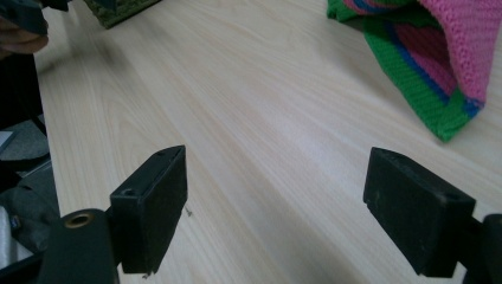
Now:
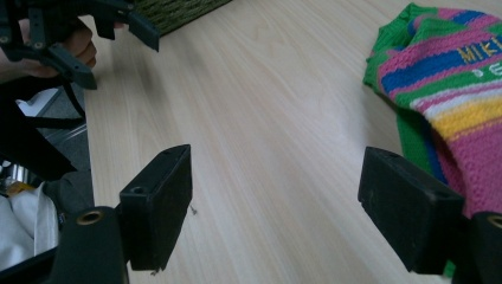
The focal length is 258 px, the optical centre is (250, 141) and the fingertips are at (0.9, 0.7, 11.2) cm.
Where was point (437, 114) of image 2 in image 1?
out of view
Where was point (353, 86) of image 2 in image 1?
[318, 22]
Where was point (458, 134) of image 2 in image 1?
out of view
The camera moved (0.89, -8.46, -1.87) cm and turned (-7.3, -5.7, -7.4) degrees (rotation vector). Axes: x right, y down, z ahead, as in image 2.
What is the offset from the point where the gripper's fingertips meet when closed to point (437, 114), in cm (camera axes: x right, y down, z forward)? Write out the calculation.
Match in image 1: out of view, so can't triangulate
Estimated depth ≈ 14.8 cm
Right of the camera = (x - centre x) * depth / focal length = (437 - 250) * 14.8 / 258 = 10.7 cm
Down from the camera = (y - centre y) * depth / focal length = (114 - 141) * 14.8 / 258 = -1.5 cm
Offset = (right, down, depth) - fingertips = (10.7, -1.5, 14.8) - (0.9, 0.7, 11.2) = (9.8, -2.2, 3.6) cm
Is that point where the fingertips would close? no
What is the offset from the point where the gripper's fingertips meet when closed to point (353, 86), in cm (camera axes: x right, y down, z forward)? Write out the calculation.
Match in image 1: (318, 22)
Lens distortion: small
Without the rotation = (318, 22) rotated by (7.3, 5.7, 7.4) degrees = (371, -13)
Parallax in y = -13 - 86 = -99 px
Pixels from centre = -13 - 141 = -154 px
Depth = (focal length * move down - pixels from centre * move ahead) / parallax = (258 * (-8.46) - (-154) * (-1.87)) / (-99) = (-2182.68 - 287.98) / (-99) = -2470.66 / (-99) = 25.0 cm
Right of the camera = (x - centre x) * depth / focal length = (353 - 250) * 25.0 / 258 = 10.0 cm
Down from the camera = (y - centre y) * depth / focal length = (86 - 141) * 25.0 / 258 = -5.3 cm
Offset = (right, down, depth) - fingertips = (10.0, -5.3, 25.0) - (0.9, 0.7, 11.2) = (9.1, -6.0, 13.8) cm
Is that point where the fingertips would close? no
